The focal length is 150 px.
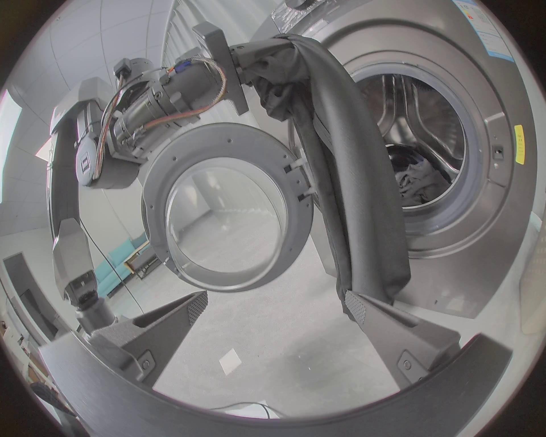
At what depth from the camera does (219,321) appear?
0.64 metres

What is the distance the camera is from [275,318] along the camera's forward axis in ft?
1.81

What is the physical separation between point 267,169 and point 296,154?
102 mm

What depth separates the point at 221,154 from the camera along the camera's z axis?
0.30m

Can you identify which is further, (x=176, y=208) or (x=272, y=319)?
(x=272, y=319)

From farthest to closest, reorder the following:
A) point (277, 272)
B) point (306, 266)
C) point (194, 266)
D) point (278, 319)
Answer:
point (306, 266) > point (278, 319) > point (277, 272) > point (194, 266)

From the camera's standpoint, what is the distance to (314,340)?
1.330 ft

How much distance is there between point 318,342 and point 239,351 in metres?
0.32

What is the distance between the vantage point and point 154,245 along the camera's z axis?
0.32 m

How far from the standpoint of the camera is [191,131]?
0.27 m

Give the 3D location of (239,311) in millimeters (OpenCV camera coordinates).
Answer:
(-171, 472, 660)

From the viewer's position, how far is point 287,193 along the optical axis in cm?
35.3

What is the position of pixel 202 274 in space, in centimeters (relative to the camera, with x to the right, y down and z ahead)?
(-17.8, 14.3, 33.8)

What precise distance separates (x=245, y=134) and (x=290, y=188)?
16.1cm

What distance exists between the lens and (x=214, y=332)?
1.936 ft

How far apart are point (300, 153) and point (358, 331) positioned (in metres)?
0.57

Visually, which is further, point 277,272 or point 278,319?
point 278,319
